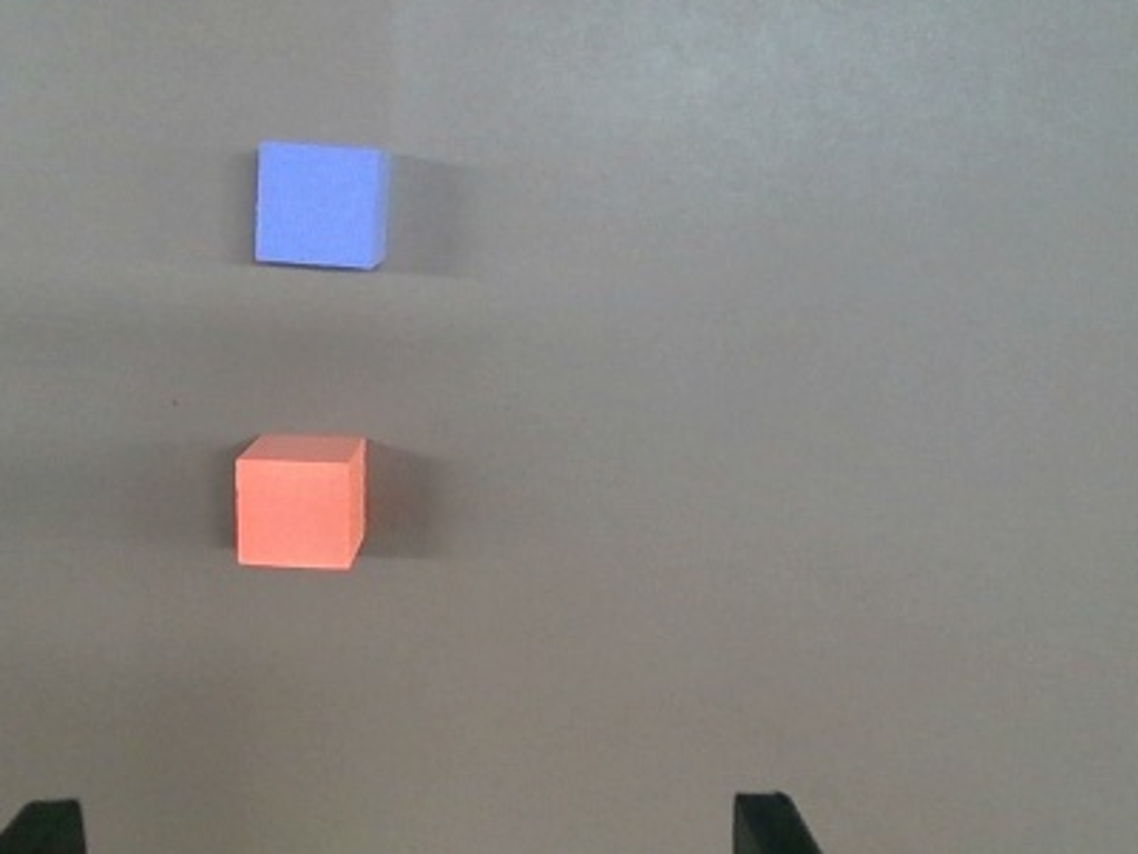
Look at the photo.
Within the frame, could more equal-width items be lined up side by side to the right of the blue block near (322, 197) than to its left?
Yes

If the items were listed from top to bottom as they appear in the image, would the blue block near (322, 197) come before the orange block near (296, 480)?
Yes

